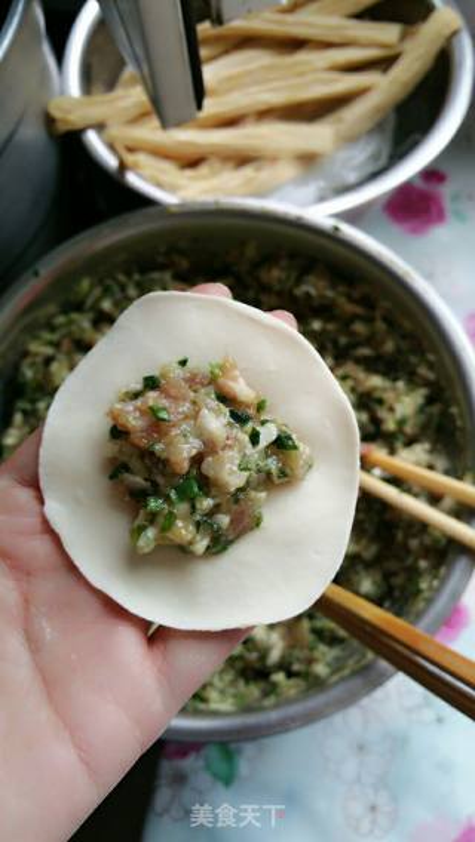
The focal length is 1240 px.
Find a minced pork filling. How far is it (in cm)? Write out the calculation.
Location: (199, 455)
Opposite edges: (186, 359), (211, 553)
Apparent size = √((211 − 186)² + (553 − 359)²) = 196 px
Physical size ≈ 4.9 cm
Depth = focal length × physical size / apparent size = 1240 × 4.9 / 196 = 31.0 cm
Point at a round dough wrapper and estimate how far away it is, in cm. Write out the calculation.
Location: (290, 509)
Opposite edges: (144, 295), (257, 621)
Apparent size = √((257 − 144)² + (621 − 295)²) = 345 px
Physical size ≈ 9.1 cm
Depth = focal length × physical size / apparent size = 1240 × 9.1 / 345 = 32.7 cm
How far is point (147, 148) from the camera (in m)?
0.423
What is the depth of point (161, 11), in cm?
34.4
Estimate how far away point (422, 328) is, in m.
0.380
